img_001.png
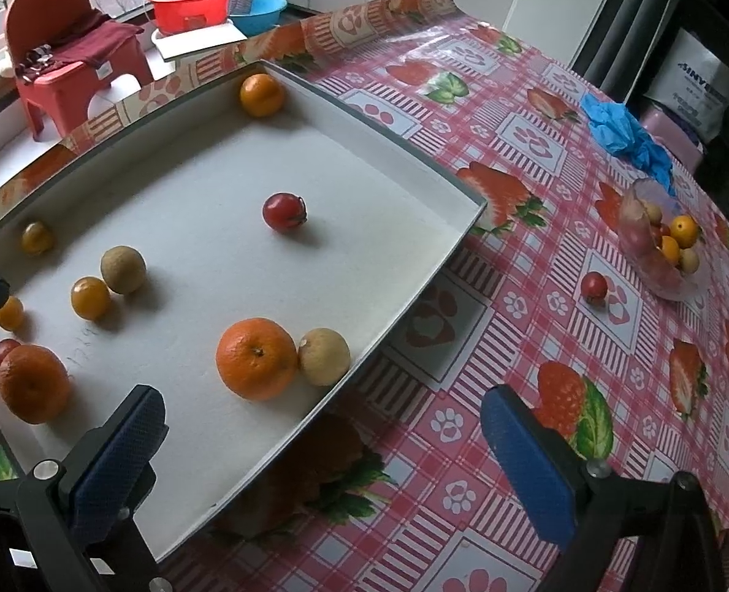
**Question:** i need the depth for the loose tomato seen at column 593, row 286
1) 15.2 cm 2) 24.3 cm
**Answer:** 2

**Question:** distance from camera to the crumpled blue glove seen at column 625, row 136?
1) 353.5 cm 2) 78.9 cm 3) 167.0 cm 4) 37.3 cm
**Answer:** 4

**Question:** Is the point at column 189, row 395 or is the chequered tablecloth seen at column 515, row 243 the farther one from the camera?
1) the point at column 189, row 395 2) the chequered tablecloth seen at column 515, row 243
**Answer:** 2

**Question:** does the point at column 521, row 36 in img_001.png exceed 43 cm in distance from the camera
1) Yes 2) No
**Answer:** 1

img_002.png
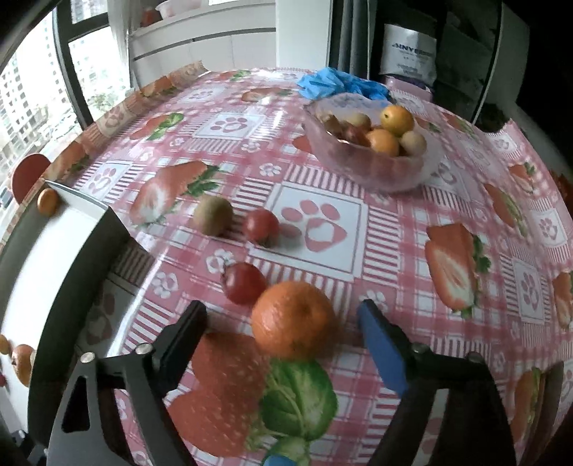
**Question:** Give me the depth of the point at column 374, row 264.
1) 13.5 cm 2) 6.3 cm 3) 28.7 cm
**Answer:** 1

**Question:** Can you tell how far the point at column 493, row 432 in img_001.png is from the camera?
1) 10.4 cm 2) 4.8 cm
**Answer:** 1

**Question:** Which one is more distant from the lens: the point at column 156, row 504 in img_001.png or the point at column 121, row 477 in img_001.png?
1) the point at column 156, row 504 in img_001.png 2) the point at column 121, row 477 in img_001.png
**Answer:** 1

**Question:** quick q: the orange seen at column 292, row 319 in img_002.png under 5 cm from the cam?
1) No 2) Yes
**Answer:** 1

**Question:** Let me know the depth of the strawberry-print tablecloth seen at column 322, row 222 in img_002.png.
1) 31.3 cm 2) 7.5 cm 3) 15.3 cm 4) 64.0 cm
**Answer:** 3

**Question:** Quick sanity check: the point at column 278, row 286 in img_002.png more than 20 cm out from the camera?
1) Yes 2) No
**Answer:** 2

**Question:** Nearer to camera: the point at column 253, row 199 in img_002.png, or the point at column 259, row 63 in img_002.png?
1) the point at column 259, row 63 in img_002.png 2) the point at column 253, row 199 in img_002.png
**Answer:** 2

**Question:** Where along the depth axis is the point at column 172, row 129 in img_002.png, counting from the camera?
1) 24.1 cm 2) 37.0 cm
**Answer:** 1

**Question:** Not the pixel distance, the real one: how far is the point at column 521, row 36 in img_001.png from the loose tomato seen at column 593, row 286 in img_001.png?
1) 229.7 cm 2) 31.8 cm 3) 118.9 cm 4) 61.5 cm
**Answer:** 3

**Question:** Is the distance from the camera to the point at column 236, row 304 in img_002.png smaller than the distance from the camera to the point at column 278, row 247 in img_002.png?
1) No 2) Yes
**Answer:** 2

